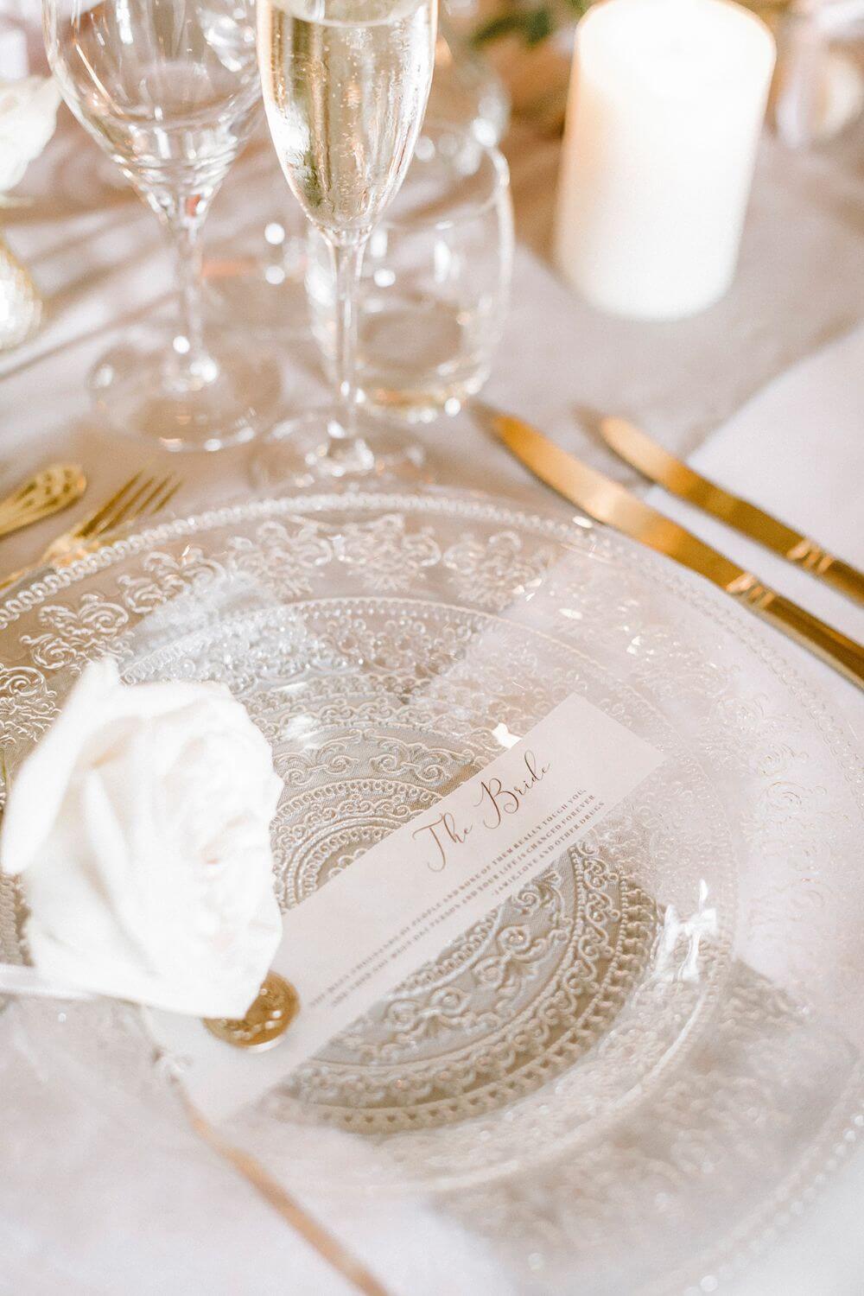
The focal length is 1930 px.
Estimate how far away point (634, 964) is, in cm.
51.2
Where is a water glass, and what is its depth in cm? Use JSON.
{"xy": [429, 282], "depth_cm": 70.2}
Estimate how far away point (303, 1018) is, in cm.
49.6
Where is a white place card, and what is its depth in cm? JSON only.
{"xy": [424, 893], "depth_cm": 52.4}
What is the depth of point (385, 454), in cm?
67.6
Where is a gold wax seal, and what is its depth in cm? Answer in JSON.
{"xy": [259, 1018], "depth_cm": 49.2}
